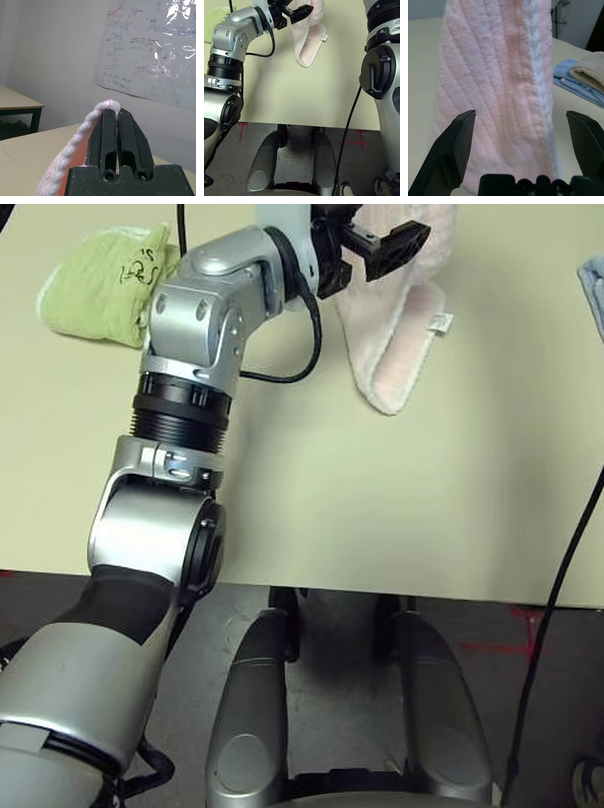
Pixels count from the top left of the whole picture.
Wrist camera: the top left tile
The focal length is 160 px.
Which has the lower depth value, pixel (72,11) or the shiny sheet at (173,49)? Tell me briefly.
The shiny sheet at (173,49) is closer to the camera.
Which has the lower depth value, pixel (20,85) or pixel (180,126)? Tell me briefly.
Pixel (180,126) is closer to the camera.
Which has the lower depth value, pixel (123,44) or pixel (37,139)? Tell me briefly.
Pixel (37,139) is closer to the camera.
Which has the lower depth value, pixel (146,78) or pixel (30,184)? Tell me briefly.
Pixel (30,184) is closer to the camera.
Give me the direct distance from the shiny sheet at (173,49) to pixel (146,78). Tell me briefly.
Estimated: 27 cm.
